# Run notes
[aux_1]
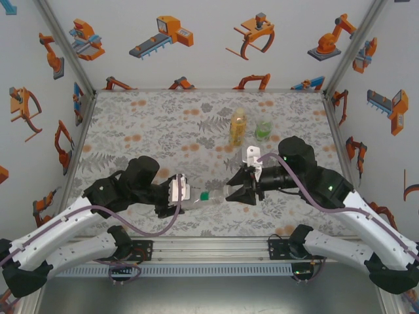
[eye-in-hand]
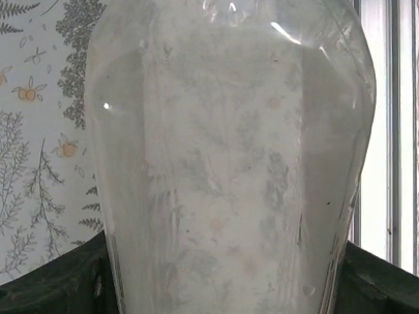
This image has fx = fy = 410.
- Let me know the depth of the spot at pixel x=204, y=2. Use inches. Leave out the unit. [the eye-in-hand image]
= 2.8
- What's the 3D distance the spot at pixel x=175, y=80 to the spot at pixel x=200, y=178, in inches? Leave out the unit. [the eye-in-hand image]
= 0.8
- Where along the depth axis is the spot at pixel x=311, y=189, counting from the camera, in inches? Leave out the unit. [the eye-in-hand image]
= 3.1
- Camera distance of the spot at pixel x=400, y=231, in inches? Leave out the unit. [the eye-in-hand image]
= 12.0
